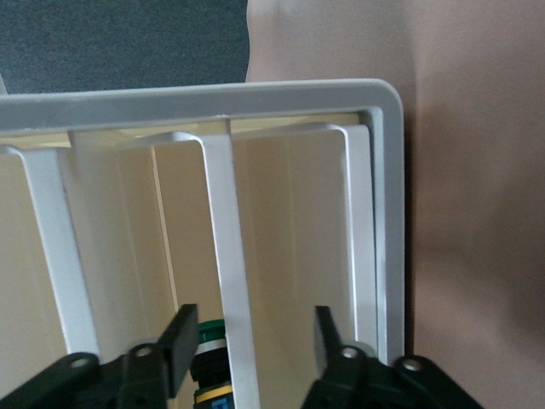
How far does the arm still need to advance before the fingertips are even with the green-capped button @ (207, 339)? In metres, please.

0.044

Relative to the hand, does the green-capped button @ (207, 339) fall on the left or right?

left

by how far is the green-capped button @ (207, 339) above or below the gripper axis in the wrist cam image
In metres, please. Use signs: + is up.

-0.026

